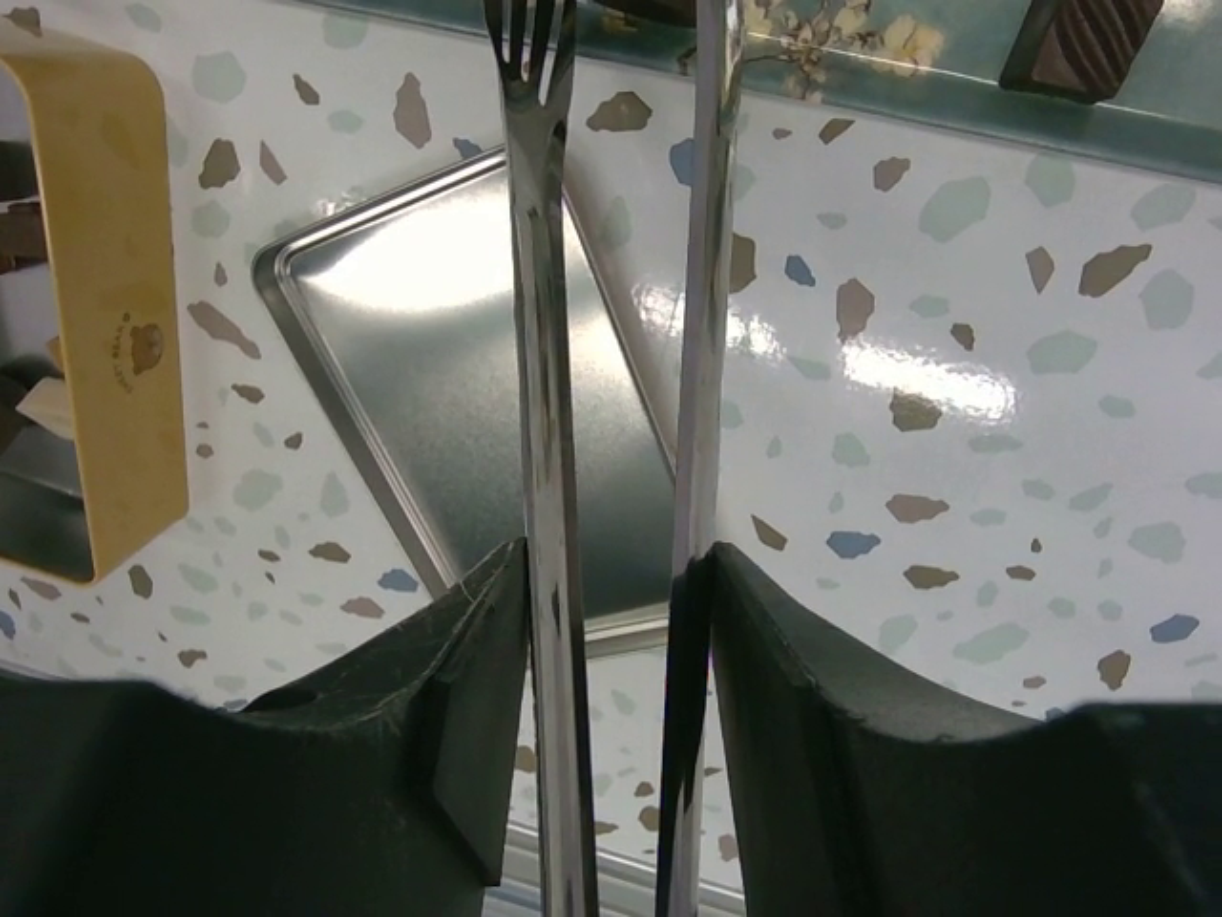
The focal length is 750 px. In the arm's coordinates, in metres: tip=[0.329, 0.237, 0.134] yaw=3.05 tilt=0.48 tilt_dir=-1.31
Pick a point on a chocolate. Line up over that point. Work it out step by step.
Chocolate: pixel (1075, 48)
Spot straight below the gripper: (685, 375)
Offset right in the picture ≈ 0.095 m
Offset up in the picture ≈ 0.096 m
Picture right, in the arm's axes = (cos(yaw), sin(yaw)) = (cos(3.05), sin(3.05)) = (-0.996, 0.091)
Picture up, in the arm's axes = (-sin(yaw), cos(yaw)) = (-0.091, -0.996)
Move = offset right × picture right + offset up × picture up = 0.095 × (-0.996, 0.091) + 0.096 × (-0.091, -0.996) = (-0.103, -0.087) m
New position = tip + move = (0.329, 0.237) + (-0.103, -0.087) = (0.226, 0.150) m
Length of the move = √((-0.103)² + (-0.087)²) = 0.135 m
Lined up before moving (within 0.02 m)? 0.135 ≥ 0.02, so no
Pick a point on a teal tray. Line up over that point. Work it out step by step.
Teal tray: pixel (923, 62)
Spot straight below the gripper: (685, 375)
Offset right in the picture ≈ 0.062 m
Offset up in the picture ≈ 0.094 m
Picture right, in the arm's axes = (cos(yaw), sin(yaw)) = (cos(3.05), sin(3.05)) = (-0.996, 0.091)
Picture up, in the arm's axes = (-sin(yaw), cos(yaw)) = (-0.091, -0.996)
Move = offset right × picture right + offset up × picture up = 0.062 × (-0.996, 0.091) + 0.094 × (-0.091, -0.996) = (-0.070, -0.088) m
New position = tip + move = (0.329, 0.237) + (-0.070, -0.088) = (0.259, 0.149) m
Length of the move = √((-0.070)² + (-0.088)²) = 0.112 m
Lined up before moving (within 0.02 m)? 0.112 ≥ 0.02, so no
